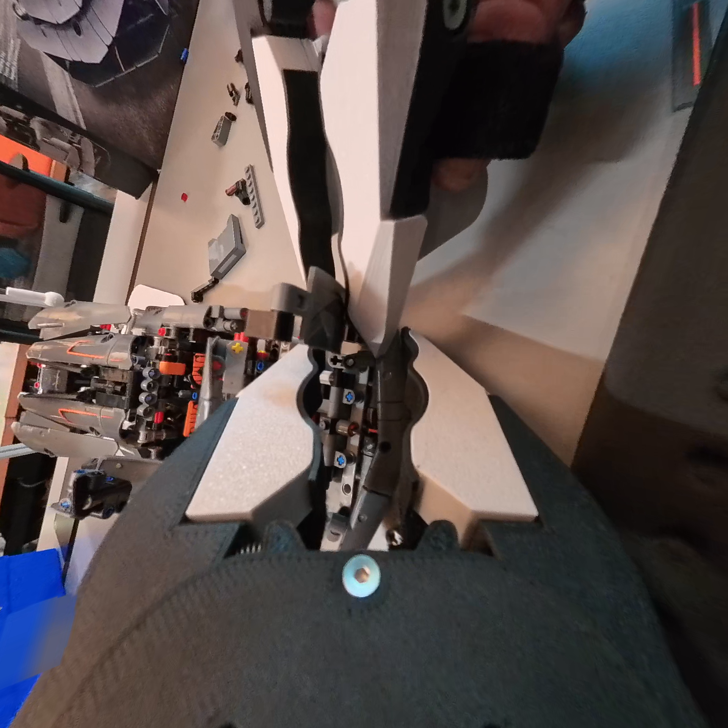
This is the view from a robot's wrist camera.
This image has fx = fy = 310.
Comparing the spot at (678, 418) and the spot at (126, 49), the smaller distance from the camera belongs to the spot at (678, 418).
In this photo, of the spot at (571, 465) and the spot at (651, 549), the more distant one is the spot at (571, 465).
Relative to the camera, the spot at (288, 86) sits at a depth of 9 cm.
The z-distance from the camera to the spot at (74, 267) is 101 cm.
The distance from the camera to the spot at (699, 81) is 10 cm.
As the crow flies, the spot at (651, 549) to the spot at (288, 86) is 17 cm.
